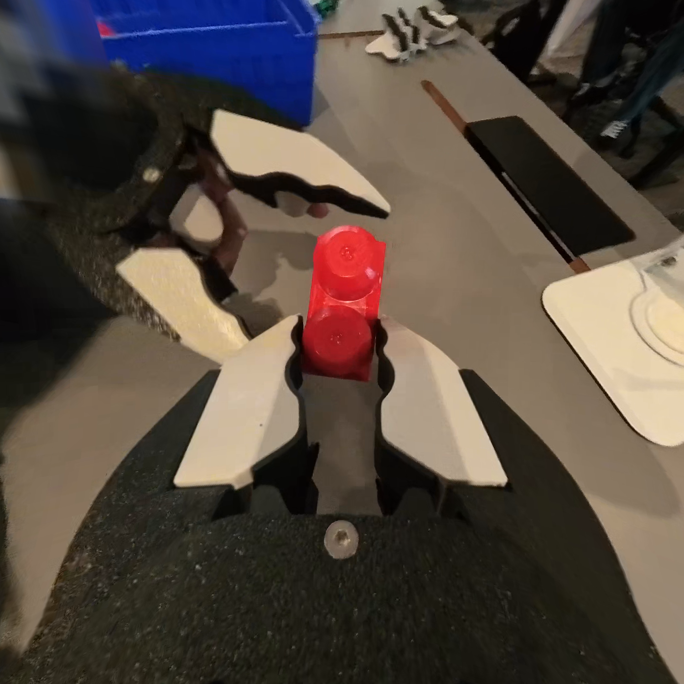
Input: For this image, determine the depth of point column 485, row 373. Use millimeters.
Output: 257 mm
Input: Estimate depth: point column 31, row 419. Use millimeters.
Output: 215 mm
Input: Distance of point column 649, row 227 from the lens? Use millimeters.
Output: 354 mm
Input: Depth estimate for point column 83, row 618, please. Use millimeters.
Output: 43 mm
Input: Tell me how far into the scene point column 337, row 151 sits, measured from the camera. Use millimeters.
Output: 370 mm
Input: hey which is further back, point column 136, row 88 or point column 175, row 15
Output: point column 175, row 15
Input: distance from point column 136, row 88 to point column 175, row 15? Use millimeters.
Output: 438 mm
